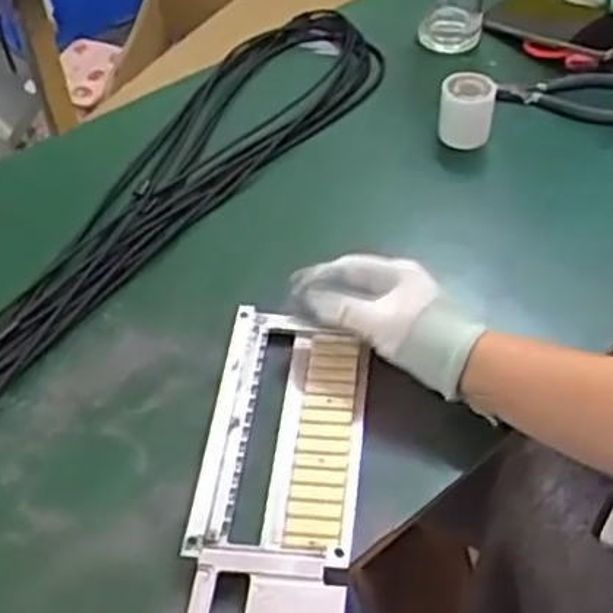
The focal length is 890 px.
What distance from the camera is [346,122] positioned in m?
0.83

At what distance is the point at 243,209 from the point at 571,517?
0.38m

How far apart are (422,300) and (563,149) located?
1.006 feet

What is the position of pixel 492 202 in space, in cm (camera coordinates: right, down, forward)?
(17.1, -9.5, 81.2)

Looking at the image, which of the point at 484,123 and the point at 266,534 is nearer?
the point at 266,534

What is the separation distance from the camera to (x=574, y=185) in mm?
815

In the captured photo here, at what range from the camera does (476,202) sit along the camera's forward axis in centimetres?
81.2

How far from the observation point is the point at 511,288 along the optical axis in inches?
32.36

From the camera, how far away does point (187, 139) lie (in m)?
0.81

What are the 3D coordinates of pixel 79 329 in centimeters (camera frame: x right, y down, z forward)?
(-16.9, 1.7, 67.3)

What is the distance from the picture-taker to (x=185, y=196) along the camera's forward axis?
769mm

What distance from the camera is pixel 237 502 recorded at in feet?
1.84

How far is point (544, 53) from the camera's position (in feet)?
2.99

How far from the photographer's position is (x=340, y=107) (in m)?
0.84

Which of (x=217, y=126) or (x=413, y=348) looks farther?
(x=217, y=126)

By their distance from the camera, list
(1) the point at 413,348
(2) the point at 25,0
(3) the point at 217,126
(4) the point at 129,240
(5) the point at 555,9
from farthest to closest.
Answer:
(2) the point at 25,0
(5) the point at 555,9
(3) the point at 217,126
(4) the point at 129,240
(1) the point at 413,348

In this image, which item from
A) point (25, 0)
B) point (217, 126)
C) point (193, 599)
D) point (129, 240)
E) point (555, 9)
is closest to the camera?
point (193, 599)

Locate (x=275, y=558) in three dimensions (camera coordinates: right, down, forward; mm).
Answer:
(-18, 148, 527)

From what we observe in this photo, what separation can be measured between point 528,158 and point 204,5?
4.339 ft

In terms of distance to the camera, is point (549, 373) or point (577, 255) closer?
point (549, 373)

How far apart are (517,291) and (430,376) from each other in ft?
0.85

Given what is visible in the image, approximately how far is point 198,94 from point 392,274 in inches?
13.78

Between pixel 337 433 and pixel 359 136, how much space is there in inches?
13.19
